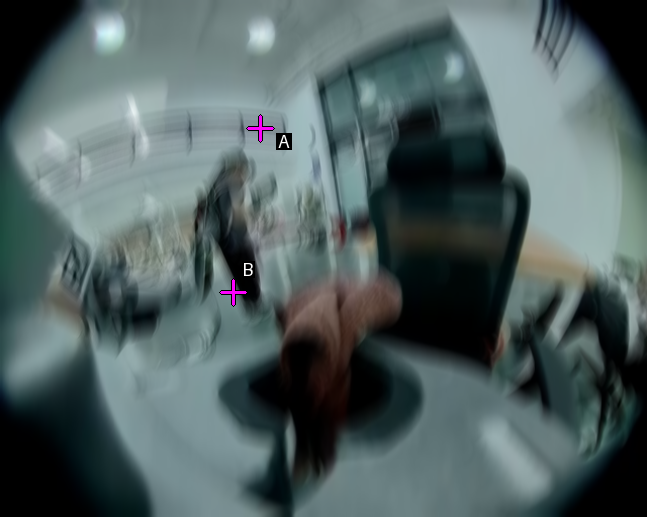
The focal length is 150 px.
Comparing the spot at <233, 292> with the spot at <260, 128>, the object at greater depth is the spot at <260, 128>.
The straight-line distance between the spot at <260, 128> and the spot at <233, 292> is 3.87 m.
